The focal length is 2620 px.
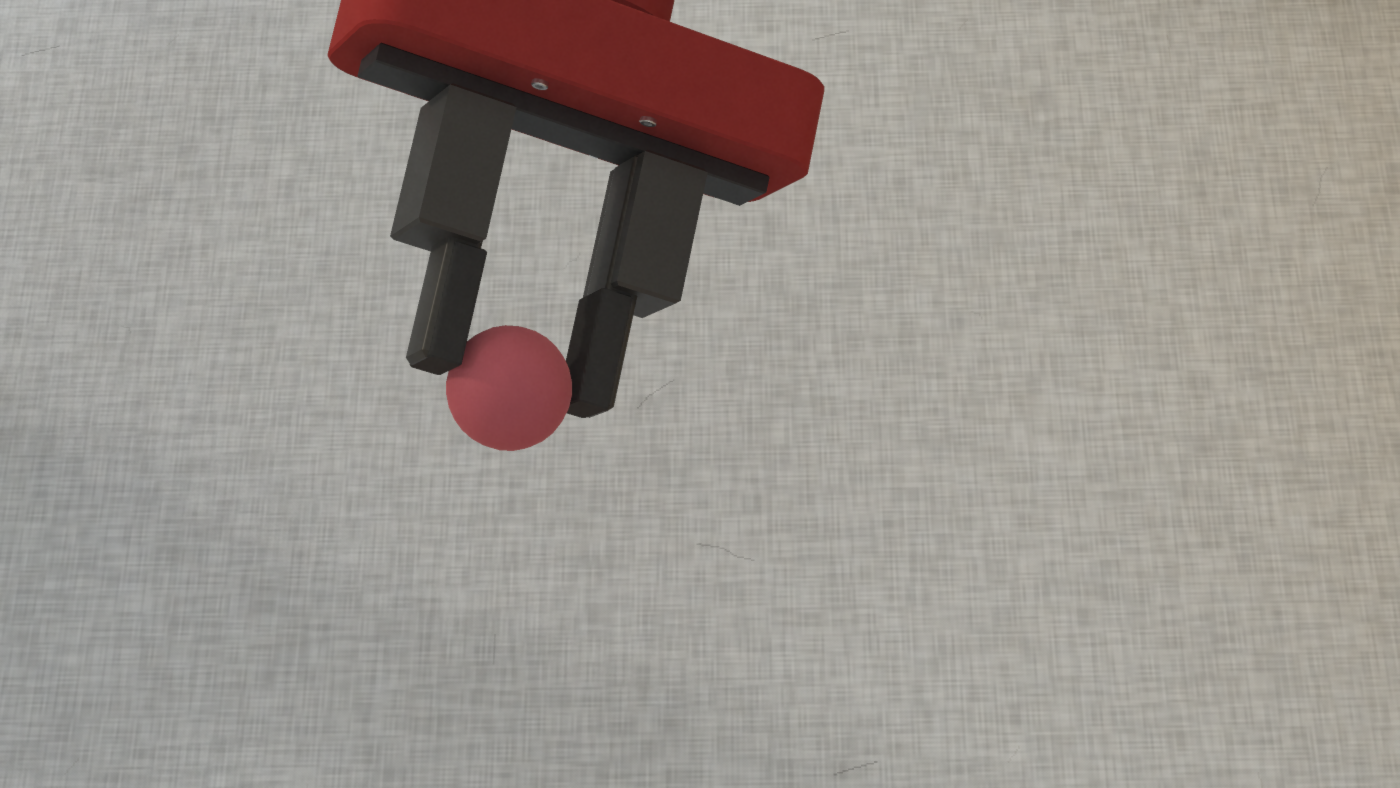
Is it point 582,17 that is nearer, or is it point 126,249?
point 582,17

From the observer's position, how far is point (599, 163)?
40.11 inches

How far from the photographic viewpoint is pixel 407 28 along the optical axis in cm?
72.1

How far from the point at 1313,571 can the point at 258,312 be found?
1.305 feet

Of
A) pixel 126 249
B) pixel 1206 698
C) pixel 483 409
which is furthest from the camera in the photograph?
pixel 126 249

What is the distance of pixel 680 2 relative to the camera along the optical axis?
1.061 m

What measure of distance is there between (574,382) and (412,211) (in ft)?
0.220

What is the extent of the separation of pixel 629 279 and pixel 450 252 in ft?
0.173

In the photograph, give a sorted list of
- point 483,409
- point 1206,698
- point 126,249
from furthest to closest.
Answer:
1. point 126,249
2. point 1206,698
3. point 483,409

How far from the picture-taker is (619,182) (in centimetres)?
76.9

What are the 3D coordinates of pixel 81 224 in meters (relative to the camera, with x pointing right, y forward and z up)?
(-0.238, 1.011, 0.065)

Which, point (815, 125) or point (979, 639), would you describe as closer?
point (815, 125)

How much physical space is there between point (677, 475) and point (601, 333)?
0.657 ft

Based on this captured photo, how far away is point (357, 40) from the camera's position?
29.05 inches

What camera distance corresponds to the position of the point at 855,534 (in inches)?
36.51

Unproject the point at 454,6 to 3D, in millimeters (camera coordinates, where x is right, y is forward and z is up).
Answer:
(-68, 726, 107)

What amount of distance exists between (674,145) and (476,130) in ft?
0.206

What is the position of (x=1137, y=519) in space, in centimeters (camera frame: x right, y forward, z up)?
(15.5, 92.7, -4.4)

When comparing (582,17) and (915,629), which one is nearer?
(582,17)

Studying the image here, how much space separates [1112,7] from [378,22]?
42.1 cm

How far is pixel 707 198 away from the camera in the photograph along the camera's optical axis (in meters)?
1.008

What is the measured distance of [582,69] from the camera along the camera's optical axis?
739 mm

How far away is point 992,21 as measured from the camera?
1051 millimetres
